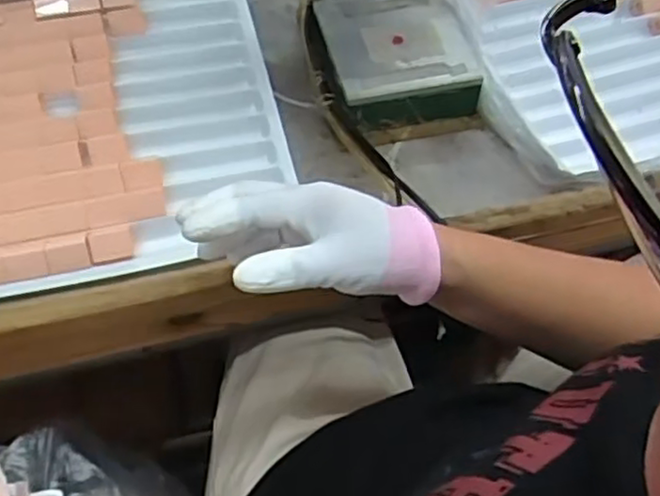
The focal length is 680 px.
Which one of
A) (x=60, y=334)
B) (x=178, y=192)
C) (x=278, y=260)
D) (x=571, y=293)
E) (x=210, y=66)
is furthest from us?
(x=210, y=66)

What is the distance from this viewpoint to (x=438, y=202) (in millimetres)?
571

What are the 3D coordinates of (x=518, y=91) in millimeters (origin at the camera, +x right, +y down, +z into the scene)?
(170, -141, 620)

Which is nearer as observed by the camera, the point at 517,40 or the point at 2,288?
the point at 2,288

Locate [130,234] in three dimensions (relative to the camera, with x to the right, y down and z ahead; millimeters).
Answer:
(-153, -10, 520)

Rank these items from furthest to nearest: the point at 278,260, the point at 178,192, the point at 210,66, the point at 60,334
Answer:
1. the point at 210,66
2. the point at 178,192
3. the point at 60,334
4. the point at 278,260

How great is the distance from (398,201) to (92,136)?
0.843 ft

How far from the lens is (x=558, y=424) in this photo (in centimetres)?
29.9

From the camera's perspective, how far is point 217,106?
596 millimetres

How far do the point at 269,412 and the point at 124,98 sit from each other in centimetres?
29.5

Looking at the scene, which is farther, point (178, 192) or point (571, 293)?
point (178, 192)

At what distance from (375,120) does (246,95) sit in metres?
0.117

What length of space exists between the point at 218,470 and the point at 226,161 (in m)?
0.248

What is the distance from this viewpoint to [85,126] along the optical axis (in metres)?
0.563

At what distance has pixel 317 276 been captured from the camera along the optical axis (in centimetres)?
37.7

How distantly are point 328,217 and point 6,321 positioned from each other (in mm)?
248

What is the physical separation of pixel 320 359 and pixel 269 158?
17.7 centimetres

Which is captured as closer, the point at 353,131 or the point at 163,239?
the point at 163,239

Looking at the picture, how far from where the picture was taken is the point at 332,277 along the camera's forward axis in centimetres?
37.7

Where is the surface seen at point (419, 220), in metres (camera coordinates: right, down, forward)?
(0.053, -0.016, 0.409)

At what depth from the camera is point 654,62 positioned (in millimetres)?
655

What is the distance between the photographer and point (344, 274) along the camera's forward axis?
0.378m

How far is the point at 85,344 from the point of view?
513 mm
